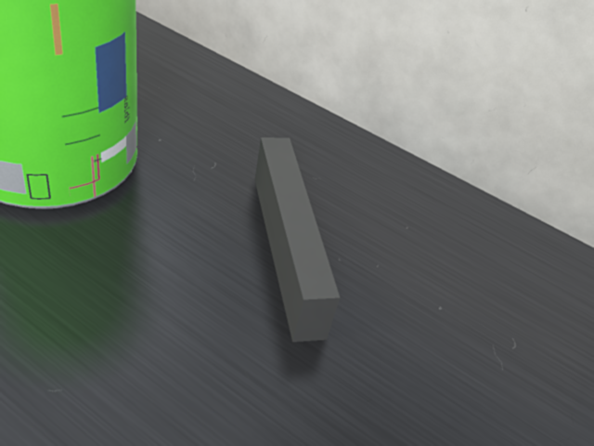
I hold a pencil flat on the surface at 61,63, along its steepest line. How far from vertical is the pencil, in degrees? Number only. 0
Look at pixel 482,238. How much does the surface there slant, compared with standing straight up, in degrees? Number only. 90
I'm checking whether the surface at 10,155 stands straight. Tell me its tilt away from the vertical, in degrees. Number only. 0
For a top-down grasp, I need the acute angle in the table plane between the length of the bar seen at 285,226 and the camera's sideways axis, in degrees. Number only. 79
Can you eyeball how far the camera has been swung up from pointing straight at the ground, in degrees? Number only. 48
